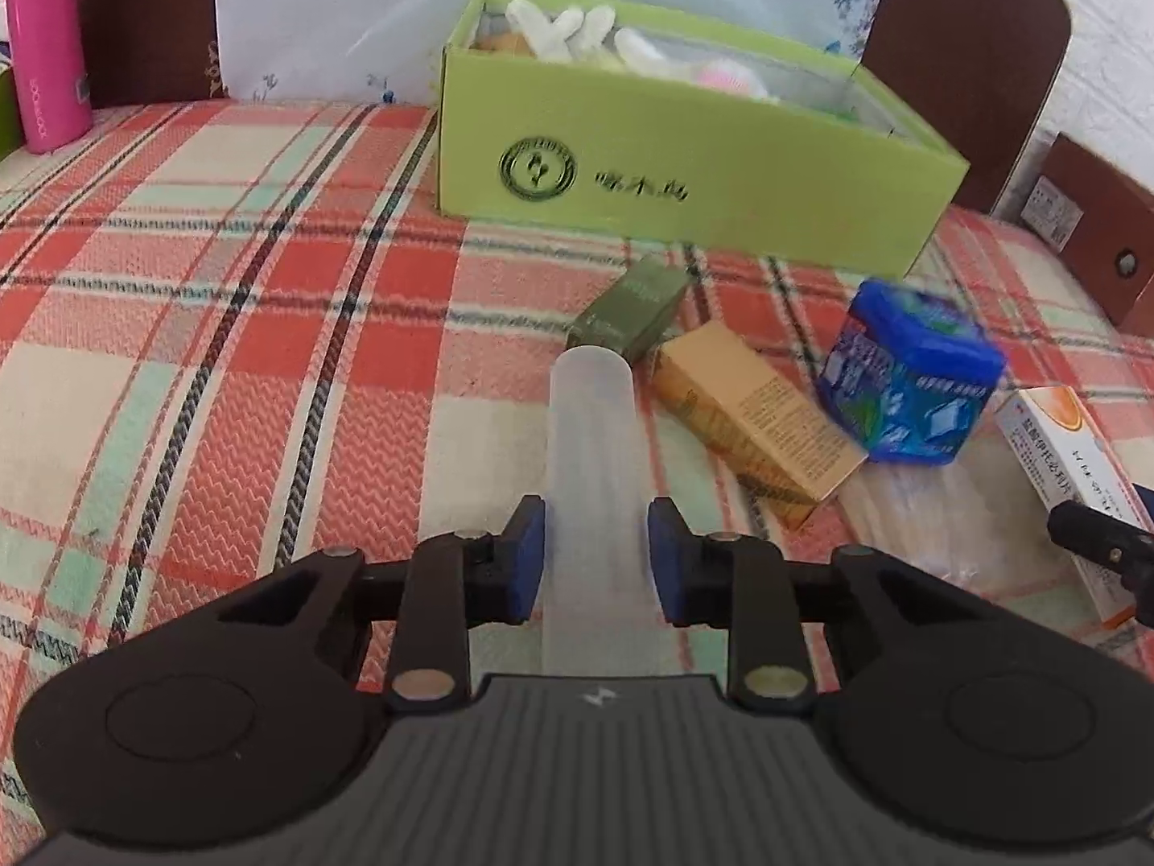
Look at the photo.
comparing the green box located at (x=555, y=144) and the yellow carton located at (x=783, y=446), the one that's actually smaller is the yellow carton.
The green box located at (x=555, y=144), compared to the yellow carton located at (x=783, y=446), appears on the left side in the image.
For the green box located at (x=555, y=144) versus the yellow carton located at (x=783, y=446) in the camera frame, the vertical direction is up.
